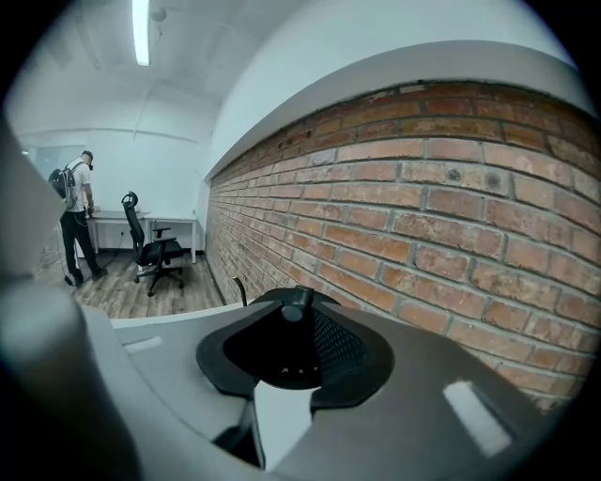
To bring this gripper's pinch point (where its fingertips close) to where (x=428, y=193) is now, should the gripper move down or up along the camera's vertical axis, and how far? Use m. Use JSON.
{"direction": "up", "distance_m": 0.138}

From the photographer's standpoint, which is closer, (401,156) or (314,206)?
(401,156)

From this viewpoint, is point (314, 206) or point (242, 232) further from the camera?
point (242, 232)

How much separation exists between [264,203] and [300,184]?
25.9cm

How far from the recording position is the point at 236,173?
1.064 metres

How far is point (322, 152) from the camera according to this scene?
0.419m

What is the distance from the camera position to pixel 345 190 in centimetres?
36.2

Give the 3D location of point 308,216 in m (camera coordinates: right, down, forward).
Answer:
(0.028, -0.063, 0.459)

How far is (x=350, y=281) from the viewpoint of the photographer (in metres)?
0.343

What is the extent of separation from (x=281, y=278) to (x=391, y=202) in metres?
0.467

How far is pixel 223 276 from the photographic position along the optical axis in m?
1.287

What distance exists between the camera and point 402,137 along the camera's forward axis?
243 mm

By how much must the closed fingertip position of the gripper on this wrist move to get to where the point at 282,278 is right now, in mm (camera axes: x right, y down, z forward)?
(-65, 119, 448)

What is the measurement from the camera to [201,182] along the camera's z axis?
2151 millimetres

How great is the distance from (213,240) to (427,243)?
6.439 feet

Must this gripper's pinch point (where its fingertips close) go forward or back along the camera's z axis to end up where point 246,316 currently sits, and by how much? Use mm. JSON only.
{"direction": "back", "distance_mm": 31}

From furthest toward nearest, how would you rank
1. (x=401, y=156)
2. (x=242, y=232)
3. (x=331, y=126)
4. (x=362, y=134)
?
(x=242, y=232), (x=331, y=126), (x=362, y=134), (x=401, y=156)

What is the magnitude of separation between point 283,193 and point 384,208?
39.6cm

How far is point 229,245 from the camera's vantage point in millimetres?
1102

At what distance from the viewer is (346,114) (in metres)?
0.346

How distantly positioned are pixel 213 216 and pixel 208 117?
2.084m

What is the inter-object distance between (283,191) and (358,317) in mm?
552

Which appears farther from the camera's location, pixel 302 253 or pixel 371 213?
pixel 302 253

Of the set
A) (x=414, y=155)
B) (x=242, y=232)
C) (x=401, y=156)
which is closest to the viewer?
(x=414, y=155)

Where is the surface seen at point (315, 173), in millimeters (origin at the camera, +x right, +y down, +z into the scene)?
(52, -204, 439)

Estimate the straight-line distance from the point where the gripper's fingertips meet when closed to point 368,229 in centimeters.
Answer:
27.5

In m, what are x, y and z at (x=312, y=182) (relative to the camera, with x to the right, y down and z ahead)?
(0.040, -0.176, 0.451)
